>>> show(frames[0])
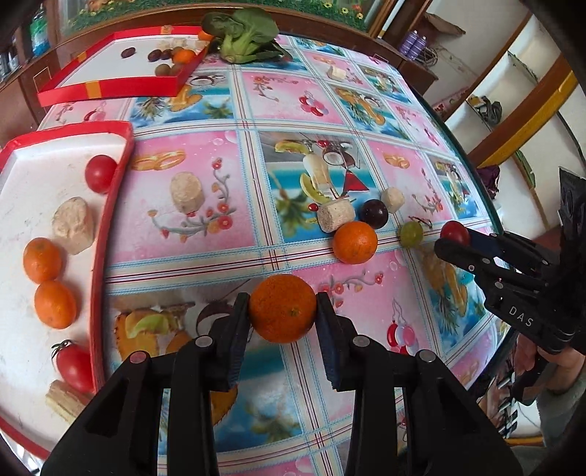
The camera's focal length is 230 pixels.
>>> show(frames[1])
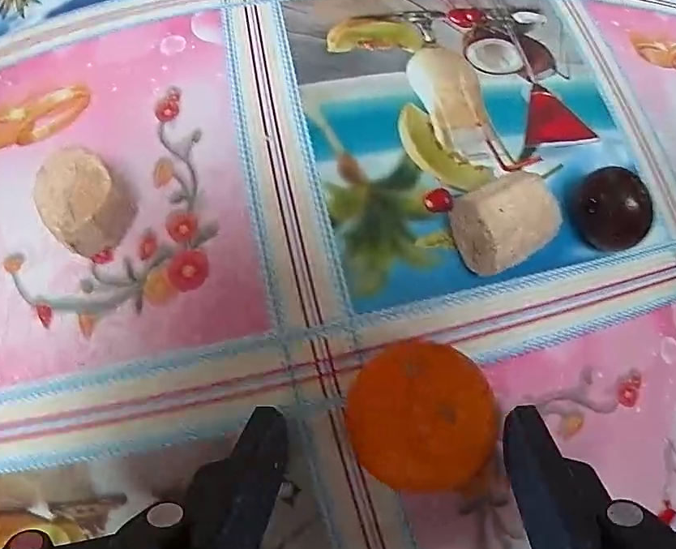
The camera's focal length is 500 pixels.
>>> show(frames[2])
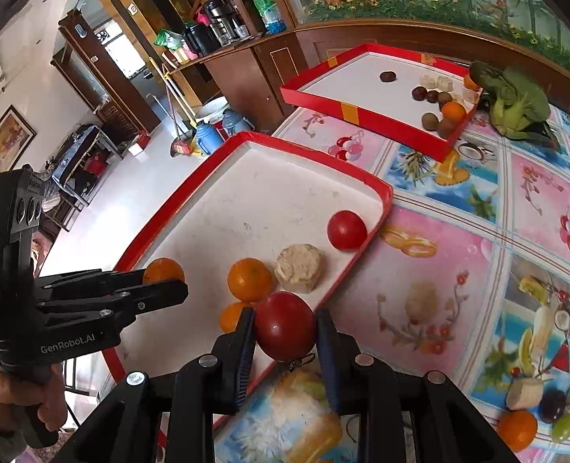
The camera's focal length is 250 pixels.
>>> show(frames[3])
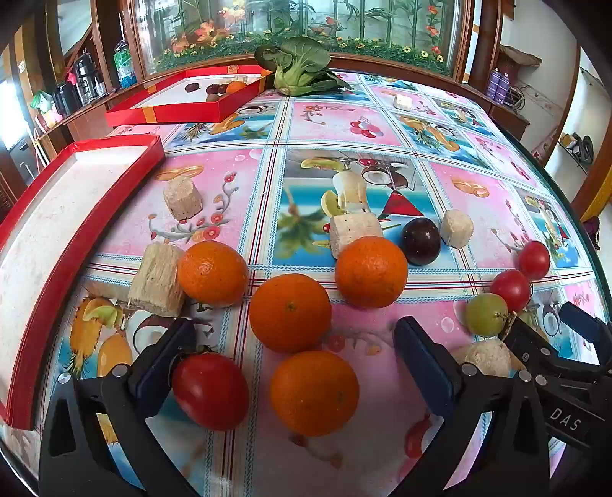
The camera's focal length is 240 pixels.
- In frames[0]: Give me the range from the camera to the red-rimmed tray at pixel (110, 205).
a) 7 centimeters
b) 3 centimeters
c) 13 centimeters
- c)
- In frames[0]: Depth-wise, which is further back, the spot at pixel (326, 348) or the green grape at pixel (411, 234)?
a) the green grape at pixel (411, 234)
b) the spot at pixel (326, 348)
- a)
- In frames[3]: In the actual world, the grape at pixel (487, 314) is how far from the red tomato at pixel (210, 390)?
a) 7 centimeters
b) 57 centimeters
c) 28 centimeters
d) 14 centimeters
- d)
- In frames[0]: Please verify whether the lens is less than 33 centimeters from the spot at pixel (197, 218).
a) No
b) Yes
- b)
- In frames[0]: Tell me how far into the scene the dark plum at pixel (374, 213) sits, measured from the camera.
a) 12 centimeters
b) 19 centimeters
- b)
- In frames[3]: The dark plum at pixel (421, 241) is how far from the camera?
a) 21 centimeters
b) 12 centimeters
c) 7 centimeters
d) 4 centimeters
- b)
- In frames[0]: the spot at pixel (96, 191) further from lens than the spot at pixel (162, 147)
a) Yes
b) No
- b)
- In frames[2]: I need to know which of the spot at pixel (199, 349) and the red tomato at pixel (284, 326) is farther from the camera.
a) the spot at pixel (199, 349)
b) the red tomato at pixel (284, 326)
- a)
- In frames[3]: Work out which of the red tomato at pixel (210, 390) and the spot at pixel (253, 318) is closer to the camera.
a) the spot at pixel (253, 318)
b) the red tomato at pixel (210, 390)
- b)
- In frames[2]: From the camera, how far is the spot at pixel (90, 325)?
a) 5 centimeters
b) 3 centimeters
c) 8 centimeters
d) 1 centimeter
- c)
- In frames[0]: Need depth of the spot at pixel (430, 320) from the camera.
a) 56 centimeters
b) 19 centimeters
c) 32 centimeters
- b)
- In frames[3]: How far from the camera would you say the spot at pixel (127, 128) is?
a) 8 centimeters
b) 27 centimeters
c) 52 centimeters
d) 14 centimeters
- b)
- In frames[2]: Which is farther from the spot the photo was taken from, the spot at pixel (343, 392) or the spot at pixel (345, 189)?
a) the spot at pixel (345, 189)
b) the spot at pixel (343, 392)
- a)
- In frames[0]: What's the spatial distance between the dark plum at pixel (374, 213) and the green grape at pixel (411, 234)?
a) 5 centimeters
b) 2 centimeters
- a)
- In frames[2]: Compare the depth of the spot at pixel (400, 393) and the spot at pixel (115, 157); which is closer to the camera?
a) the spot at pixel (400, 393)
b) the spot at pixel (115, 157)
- a)
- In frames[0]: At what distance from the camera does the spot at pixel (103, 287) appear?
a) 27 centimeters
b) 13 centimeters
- b)
